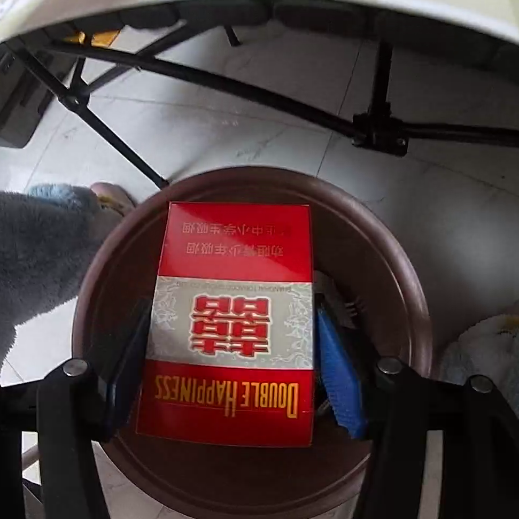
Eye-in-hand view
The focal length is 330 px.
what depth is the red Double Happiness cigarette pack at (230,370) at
9 centimeters, roughly.
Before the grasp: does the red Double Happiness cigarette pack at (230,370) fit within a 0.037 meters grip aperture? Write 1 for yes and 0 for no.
0
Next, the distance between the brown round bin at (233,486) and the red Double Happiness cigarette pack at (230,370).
Looks like 18 centimeters.
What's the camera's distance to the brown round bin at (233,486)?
It's roughly 19 centimeters from the lens.
